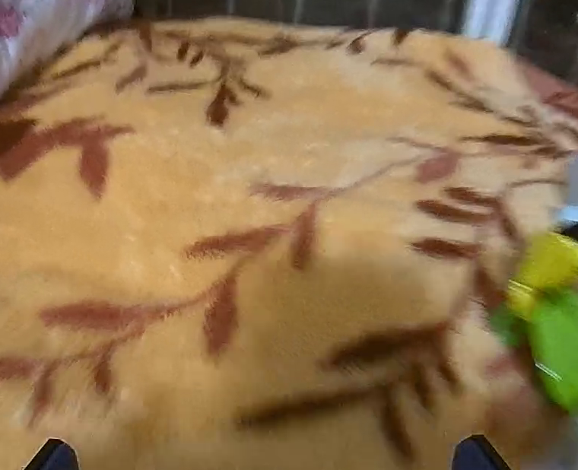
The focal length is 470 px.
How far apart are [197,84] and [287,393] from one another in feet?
0.920

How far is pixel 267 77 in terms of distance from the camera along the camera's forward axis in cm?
40.6

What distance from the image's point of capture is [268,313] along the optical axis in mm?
211

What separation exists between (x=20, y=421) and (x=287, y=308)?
126mm

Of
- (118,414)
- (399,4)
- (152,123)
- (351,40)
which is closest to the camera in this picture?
(118,414)

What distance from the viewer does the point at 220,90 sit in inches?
14.57

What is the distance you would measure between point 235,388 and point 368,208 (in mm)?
134

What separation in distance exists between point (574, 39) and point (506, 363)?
61.8cm

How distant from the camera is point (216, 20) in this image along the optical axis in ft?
1.717

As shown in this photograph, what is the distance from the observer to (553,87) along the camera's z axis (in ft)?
1.669

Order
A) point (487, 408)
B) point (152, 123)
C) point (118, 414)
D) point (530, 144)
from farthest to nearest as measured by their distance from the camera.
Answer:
point (530, 144) → point (152, 123) → point (487, 408) → point (118, 414)

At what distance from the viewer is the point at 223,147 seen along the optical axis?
0.976ft

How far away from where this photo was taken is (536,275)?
0.190 metres

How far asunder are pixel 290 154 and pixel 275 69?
0.508ft

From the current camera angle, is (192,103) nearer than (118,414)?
No

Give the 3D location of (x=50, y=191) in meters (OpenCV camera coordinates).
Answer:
(-0.146, -0.032, 0.264)

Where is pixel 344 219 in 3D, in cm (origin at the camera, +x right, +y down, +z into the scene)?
(3.0, -0.9, 25.6)

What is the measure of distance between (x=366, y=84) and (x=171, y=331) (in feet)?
1.020

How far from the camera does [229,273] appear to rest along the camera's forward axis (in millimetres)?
226

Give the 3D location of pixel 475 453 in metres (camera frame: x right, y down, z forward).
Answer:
(0.043, 0.048, 0.092)

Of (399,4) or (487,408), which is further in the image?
(399,4)

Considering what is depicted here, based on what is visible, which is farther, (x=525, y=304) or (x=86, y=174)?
(x=86, y=174)

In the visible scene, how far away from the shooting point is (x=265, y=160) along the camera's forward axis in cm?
29.4
